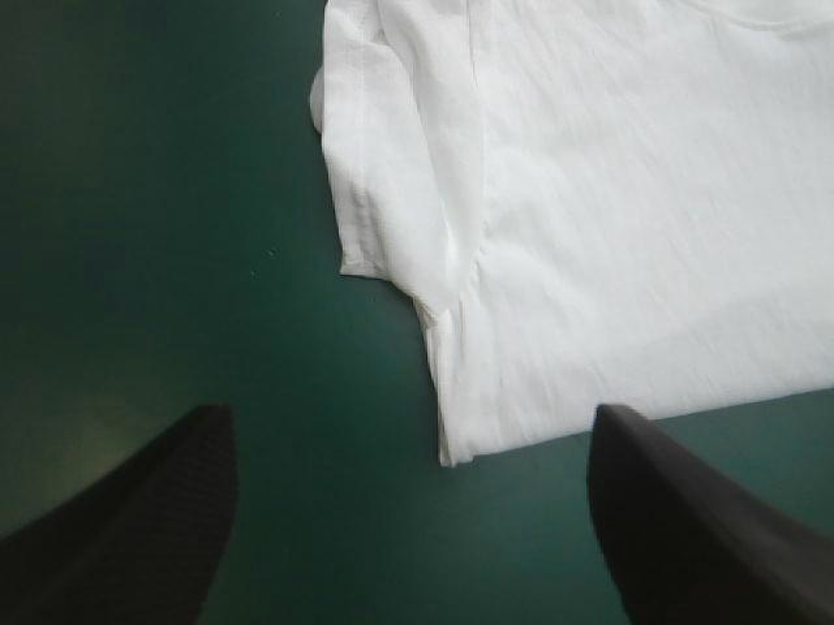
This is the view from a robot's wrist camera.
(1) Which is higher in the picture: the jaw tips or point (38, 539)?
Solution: the jaw tips
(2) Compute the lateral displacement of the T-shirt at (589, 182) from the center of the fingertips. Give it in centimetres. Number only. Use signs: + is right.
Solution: 9.3
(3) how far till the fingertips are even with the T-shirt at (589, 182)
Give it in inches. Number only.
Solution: 9.1
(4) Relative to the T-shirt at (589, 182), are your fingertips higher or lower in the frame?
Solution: lower
